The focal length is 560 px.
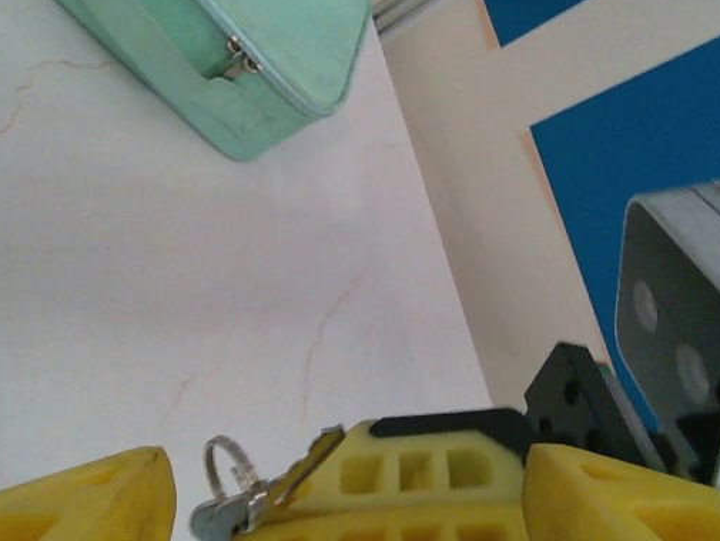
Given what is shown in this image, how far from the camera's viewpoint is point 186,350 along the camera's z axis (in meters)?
0.342

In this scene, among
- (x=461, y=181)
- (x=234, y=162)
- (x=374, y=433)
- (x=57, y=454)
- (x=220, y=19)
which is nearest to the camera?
(x=374, y=433)

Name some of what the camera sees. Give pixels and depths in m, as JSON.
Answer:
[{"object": "mint-green zip pouch", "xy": [210, 24], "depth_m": 0.339}]

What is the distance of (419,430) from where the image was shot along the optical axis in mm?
135

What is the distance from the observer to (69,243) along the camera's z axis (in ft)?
0.990

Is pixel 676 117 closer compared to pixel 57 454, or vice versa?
pixel 57 454

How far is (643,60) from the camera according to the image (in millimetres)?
627

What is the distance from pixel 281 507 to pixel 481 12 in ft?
2.431

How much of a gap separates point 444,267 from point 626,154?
0.239 meters

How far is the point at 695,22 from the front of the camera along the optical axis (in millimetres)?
599

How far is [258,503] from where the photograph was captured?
12.0 cm

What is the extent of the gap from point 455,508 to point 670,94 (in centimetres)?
63.5

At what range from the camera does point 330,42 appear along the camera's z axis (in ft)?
1.395

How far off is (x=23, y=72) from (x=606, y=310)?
1.979 ft

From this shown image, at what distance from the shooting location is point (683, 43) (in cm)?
60.5

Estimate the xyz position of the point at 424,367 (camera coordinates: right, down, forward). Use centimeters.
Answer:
(6.3, 9.6, 55.9)

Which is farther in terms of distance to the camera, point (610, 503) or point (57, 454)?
point (57, 454)

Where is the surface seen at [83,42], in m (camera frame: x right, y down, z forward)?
(-0.179, -0.147, 0.351)
